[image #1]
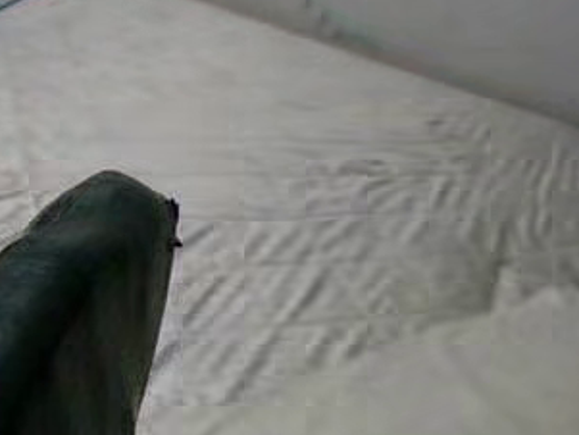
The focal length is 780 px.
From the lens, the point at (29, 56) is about 116.8 cm away.
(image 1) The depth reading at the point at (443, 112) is 124.1 cm.
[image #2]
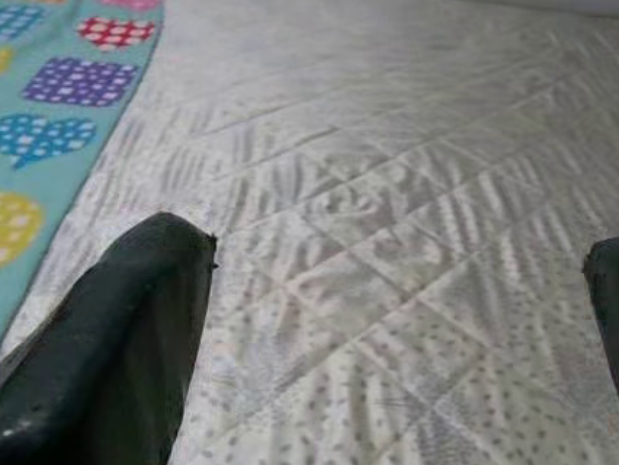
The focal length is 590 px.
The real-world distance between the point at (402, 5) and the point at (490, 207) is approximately 69.3 cm.
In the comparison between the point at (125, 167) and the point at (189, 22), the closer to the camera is the point at (125, 167).
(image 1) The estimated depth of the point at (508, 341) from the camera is 55.7 cm.
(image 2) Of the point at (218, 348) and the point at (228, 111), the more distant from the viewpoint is the point at (228, 111).
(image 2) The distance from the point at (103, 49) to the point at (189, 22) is 18.3 cm.
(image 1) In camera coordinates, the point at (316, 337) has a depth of 73.9 cm.
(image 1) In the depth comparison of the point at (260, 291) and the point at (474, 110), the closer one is the point at (260, 291).
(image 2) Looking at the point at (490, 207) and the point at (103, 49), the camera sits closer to the point at (490, 207).
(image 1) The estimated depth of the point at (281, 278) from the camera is 80.7 cm.
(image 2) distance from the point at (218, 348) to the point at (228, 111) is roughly 41.2 cm
